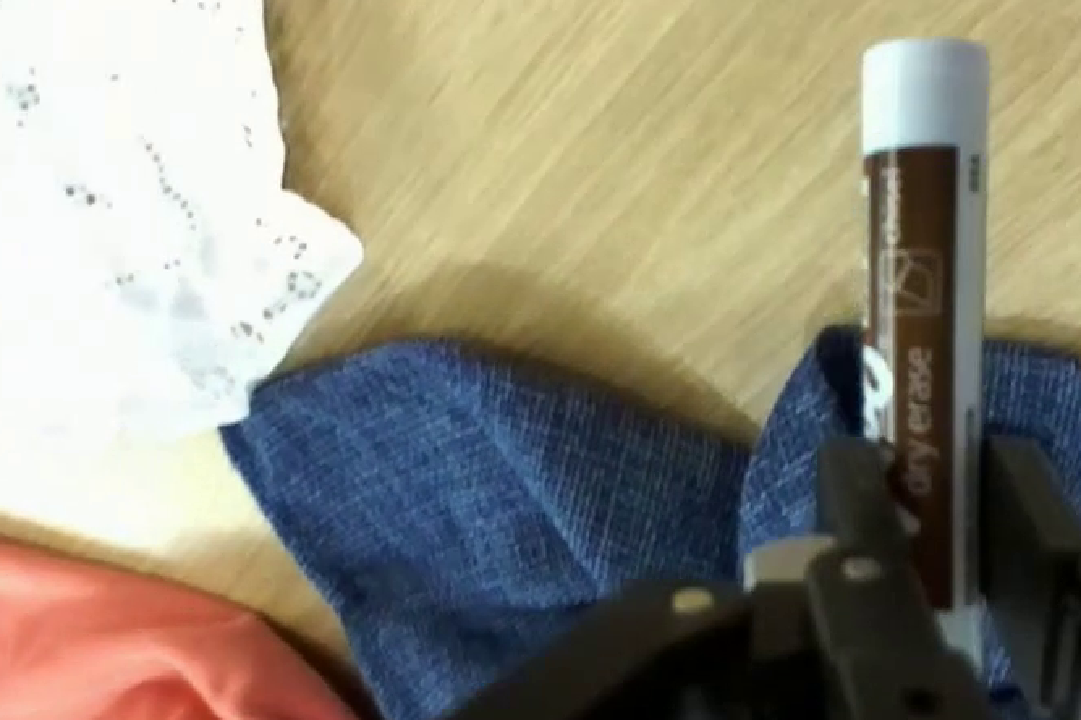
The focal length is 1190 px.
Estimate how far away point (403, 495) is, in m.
0.39
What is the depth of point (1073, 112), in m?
0.27
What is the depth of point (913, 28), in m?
0.27
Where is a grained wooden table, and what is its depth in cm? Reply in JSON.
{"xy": [602, 46], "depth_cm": 30.0}
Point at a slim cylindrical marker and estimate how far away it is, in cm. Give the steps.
Position in the image: (921, 271)
Edges: (863, 355), (981, 355)
Size in the image = 981 - 863 = 118 px
Physical size: about 1.6 cm
Distance from the camera = focal length * physical size / size in the image = 1190 * 1.6 / 118 = 16.1 cm
